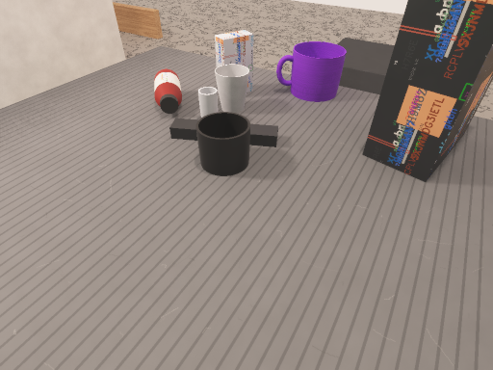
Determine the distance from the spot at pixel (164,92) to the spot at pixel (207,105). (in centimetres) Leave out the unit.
8.5

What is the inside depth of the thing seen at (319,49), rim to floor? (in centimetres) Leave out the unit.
7.9

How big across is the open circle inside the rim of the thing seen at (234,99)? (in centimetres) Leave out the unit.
5.5

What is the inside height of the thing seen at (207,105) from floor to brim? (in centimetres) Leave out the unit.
4.7

